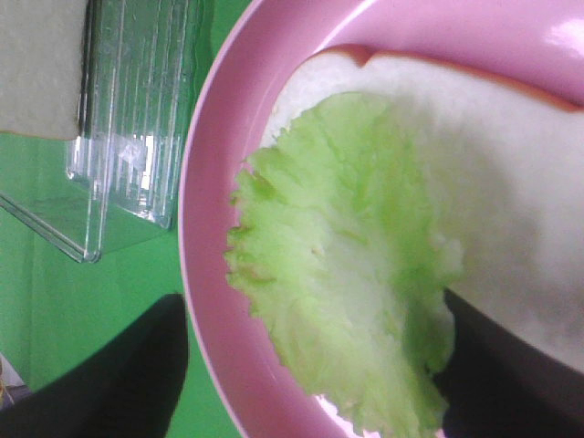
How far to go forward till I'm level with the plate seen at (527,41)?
Roughly 3.5 centimeters.
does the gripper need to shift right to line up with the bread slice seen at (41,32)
no
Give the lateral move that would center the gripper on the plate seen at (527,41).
For the plate seen at (527,41): 6.7 centimeters right.
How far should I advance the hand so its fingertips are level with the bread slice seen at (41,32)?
Approximately 18.0 centimeters.
